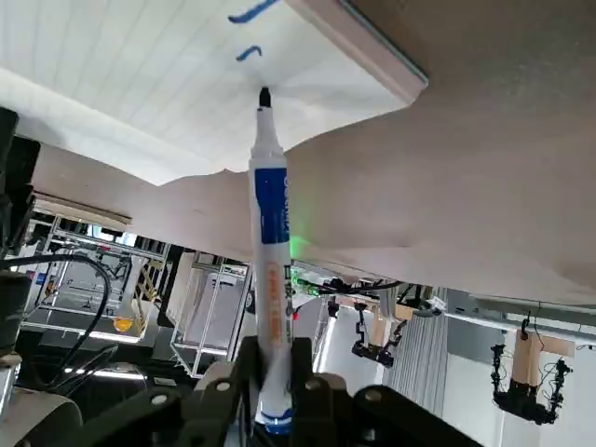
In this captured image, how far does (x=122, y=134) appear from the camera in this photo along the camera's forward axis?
21.5cm

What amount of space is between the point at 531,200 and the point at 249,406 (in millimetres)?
182

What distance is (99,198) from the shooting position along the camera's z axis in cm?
59.3

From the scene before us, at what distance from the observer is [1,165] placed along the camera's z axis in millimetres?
229

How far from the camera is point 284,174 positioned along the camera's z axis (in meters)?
0.12

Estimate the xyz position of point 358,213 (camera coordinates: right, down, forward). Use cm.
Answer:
(5.2, -1.0, 31.2)

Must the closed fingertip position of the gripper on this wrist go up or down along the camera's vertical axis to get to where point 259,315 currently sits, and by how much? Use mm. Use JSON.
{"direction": "up", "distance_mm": 21}

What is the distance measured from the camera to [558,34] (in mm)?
92

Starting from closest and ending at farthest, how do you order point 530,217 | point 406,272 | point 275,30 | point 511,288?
point 275,30
point 530,217
point 511,288
point 406,272

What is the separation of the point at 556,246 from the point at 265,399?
24.8 cm

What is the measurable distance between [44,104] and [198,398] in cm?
18.7

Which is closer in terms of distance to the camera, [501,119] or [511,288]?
[501,119]

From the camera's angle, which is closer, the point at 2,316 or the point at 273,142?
the point at 273,142

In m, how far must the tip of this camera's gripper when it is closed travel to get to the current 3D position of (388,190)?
0.13

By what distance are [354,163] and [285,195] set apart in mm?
91

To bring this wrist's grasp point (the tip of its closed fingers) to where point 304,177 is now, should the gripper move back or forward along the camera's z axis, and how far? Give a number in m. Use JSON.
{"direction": "forward", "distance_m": 0.096}

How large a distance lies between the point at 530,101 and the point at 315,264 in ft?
2.34

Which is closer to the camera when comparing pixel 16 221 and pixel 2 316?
pixel 2 316

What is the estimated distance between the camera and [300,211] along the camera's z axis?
1.169ft

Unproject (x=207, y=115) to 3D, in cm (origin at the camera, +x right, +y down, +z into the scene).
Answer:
(-4.1, -4.9, 16.0)

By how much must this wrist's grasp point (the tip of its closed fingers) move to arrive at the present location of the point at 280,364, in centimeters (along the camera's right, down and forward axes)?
(0.2, -0.2, -2.1)

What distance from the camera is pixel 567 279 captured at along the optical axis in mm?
359

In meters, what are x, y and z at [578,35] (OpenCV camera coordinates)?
(0.071, -0.048, 0.091)

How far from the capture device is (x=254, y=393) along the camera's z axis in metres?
0.13

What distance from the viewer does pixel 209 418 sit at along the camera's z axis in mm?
89

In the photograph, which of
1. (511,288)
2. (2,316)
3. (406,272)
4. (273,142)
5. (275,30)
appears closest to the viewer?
(275,30)

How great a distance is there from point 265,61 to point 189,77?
1.38 inches
